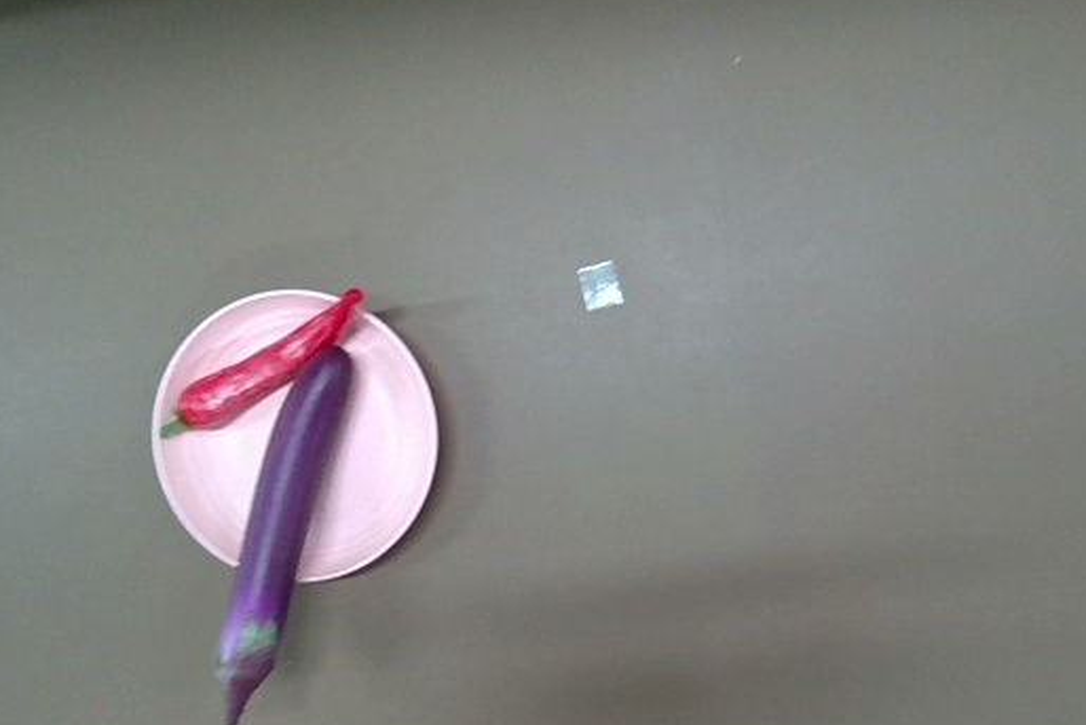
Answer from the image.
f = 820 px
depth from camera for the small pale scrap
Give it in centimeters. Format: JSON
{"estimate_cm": 55.6}
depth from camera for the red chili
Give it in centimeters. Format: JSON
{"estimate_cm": 55.3}
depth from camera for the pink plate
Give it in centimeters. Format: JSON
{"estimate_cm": 56.6}
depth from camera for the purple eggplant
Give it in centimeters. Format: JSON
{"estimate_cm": 53.0}
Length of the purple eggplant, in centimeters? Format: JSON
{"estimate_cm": 24.9}
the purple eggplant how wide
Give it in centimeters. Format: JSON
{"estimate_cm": 3.5}
